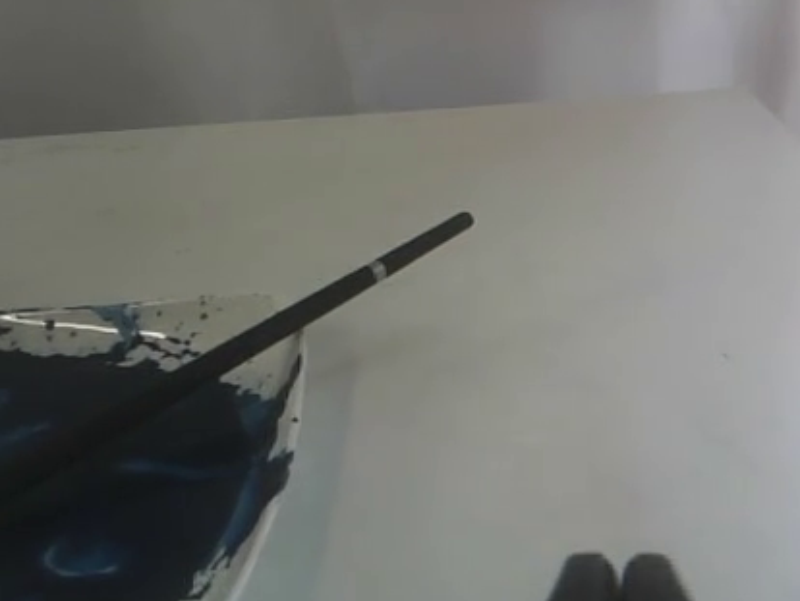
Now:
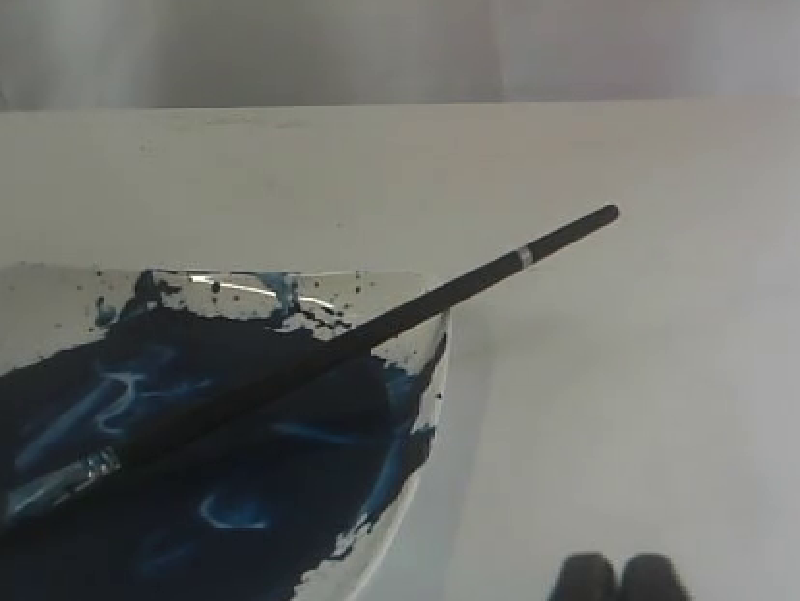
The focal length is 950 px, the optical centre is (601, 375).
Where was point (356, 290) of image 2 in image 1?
[202, 317]
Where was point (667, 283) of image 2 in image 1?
[529, 287]
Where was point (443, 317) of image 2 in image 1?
[296, 338]
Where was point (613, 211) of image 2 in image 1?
[466, 219]
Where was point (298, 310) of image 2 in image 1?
[141, 341]
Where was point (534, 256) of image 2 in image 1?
[387, 269]
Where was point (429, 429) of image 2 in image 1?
[287, 455]
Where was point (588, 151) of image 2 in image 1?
[445, 160]
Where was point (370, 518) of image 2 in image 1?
[227, 552]
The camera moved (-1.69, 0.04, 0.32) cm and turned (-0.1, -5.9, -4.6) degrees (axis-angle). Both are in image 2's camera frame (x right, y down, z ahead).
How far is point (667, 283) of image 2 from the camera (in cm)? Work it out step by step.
In image 1: (529, 287)
Lens distortion: small
Corrected for the turn = (529, 287) rotated by (0.1, 5.9, 4.6) degrees = (634, 284)
Shift in x = 634 - 667 = -33 px
Pixels from centre = 634 - 601 = 33 px
Depth = (focal length * move right - pixels from centre * move ahead) / shift = (950 * (-1.69) - 33 * 0.32) / (-33) = (-1605.5 - 10.56) / (-33) = -1616.06 / (-33) = 49.0 cm
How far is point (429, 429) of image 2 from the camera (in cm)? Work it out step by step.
In image 1: (287, 455)
Lens distortion: small
Corrected for the turn = (287, 455) rotated by (0.1, 5.9, 4.6) degrees = (387, 430)
Shift in x = 387 - 429 = -42 px
Pixels from centre = 387 - 601 = -214 px
Depth = (focal length * move right - pixels from centre * move ahead) / shift = (950 * (-1.69) - (-214) * 0.32) / (-42) = (-1605.5 - (-68.48)) / (-42) = -1537.02 / (-42) = 36.6 cm
